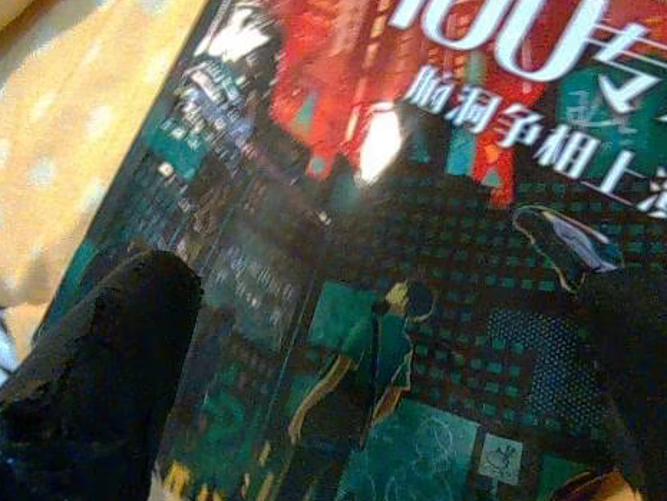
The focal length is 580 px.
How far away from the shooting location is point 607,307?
0.087 metres

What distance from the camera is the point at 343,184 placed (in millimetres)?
134

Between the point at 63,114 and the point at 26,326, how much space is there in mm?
79

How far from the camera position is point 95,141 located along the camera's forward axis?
19.8 cm

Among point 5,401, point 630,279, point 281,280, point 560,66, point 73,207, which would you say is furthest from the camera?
point 73,207

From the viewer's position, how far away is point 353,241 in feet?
0.432

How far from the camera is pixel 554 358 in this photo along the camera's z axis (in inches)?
4.30

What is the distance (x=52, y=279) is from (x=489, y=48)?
17.1 cm

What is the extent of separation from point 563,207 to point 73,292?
0.139 metres

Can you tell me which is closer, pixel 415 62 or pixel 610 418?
pixel 610 418

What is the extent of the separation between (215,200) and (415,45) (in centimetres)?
6.5

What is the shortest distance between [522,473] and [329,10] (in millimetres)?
112

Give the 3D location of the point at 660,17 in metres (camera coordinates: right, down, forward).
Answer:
(0.060, -0.043, 0.103)

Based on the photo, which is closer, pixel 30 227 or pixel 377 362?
pixel 377 362

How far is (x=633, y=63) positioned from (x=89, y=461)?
0.355 ft

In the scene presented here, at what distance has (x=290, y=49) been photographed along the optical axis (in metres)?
0.146

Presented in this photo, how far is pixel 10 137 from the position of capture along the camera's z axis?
0.757 ft

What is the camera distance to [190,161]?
161 millimetres

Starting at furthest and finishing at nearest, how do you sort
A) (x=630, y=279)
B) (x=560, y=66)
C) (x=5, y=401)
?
(x=560, y=66) → (x=630, y=279) → (x=5, y=401)

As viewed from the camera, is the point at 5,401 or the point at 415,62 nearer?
the point at 5,401

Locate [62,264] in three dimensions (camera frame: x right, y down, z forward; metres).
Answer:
(-0.095, 0.005, 0.205)

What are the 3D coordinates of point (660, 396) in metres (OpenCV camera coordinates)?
(0.044, 0.019, 0.076)

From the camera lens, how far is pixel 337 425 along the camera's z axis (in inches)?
5.06
